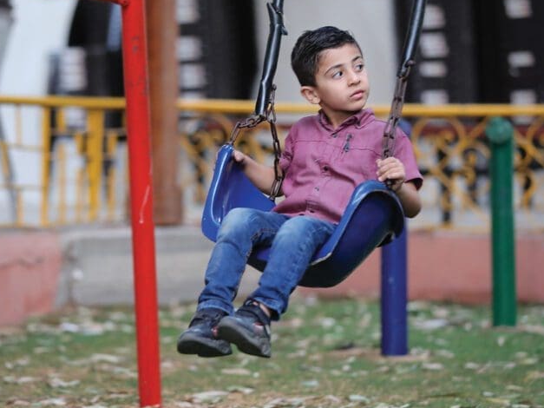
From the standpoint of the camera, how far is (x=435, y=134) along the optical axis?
15715 mm

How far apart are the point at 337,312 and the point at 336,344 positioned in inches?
72.7

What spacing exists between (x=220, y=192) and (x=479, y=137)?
31.0 ft

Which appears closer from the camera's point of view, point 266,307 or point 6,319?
point 266,307

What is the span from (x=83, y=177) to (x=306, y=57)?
849 centimetres

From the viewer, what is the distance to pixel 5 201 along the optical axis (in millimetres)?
17212

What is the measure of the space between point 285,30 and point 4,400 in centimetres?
309

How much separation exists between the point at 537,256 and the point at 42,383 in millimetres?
4485

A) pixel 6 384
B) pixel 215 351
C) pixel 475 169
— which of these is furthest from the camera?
pixel 475 169

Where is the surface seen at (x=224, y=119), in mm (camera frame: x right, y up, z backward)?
(-283, 501, -15157)

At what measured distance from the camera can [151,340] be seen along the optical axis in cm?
945

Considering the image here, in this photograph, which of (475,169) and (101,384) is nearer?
(101,384)

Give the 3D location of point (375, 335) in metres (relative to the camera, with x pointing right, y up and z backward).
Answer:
(0.51, -0.65, -12.77)

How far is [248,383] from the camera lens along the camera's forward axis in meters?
10.6

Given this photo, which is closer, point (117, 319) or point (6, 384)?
point (6, 384)

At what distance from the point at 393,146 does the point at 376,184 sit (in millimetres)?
343

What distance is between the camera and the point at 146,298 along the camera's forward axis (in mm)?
9420

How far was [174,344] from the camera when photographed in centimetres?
1233

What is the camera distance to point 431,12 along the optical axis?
17.4 metres

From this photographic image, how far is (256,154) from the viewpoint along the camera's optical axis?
15.6 metres

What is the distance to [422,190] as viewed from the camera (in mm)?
18111

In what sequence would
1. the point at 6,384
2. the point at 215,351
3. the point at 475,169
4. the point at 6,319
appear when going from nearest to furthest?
the point at 215,351, the point at 6,384, the point at 6,319, the point at 475,169

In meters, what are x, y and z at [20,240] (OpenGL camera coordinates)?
(-1.33, -0.19, -13.49)
